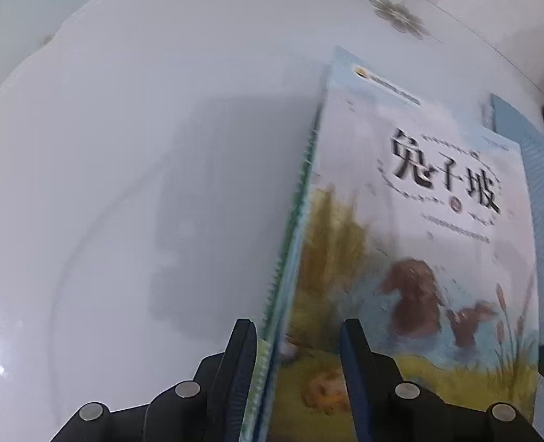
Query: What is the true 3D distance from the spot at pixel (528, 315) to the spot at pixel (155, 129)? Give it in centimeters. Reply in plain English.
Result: From the spot at pixel (528, 315) to the spot at pixel (155, 129) it is 24.6cm.
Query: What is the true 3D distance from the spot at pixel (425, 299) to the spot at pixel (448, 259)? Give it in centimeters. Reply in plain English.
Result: From the spot at pixel (425, 299) to the spot at pixel (448, 259) it is 2.7cm.
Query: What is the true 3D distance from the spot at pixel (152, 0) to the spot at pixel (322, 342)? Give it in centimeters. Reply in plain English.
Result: From the spot at pixel (152, 0) to the spot at pixel (322, 342) it is 29.6cm.
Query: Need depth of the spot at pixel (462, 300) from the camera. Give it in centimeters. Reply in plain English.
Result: The z-distance from the camera to the spot at pixel (462, 300) is 13.4cm.
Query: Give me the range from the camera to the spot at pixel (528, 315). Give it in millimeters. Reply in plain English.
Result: The spot at pixel (528, 315) sits 140mm from the camera.
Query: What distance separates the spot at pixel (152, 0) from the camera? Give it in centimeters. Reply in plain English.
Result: In camera coordinates, the spot at pixel (152, 0) has a depth of 22.9cm.
